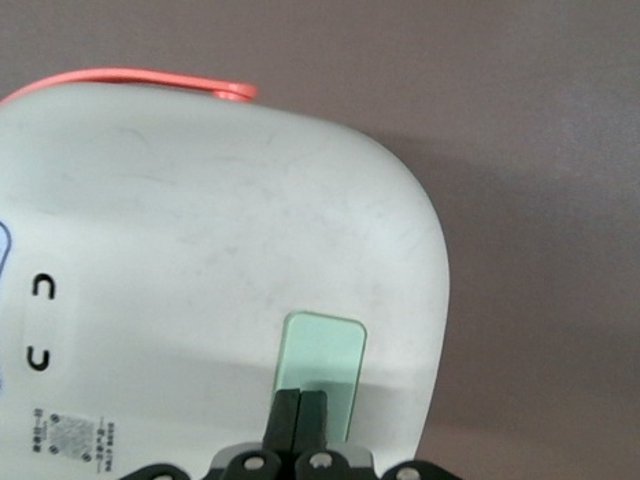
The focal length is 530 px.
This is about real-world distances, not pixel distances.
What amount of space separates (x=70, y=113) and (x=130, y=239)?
4.5 cm

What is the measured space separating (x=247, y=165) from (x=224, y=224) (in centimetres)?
1.9

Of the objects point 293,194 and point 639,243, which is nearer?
point 293,194

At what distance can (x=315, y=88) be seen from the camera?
1.090 feet

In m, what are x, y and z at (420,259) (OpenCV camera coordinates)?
(0.032, 0.006, 0.168)

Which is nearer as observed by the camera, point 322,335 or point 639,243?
point 322,335

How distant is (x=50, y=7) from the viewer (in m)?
0.349

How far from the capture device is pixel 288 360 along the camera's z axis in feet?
0.543

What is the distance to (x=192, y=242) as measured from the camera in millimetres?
162

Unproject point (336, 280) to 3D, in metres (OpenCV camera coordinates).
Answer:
(0.005, 0.012, 0.162)

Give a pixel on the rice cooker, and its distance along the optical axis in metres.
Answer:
(169, 280), 0.164 metres

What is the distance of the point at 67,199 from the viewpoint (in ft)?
0.539

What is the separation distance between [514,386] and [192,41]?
30.7 cm

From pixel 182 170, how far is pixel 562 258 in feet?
0.842

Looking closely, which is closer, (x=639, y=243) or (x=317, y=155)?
(x=317, y=155)

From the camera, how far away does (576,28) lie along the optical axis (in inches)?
11.99

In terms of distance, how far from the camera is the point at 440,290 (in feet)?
0.577

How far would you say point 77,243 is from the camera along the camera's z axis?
0.543 ft

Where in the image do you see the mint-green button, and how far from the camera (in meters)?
(330, 349), 0.165 meters
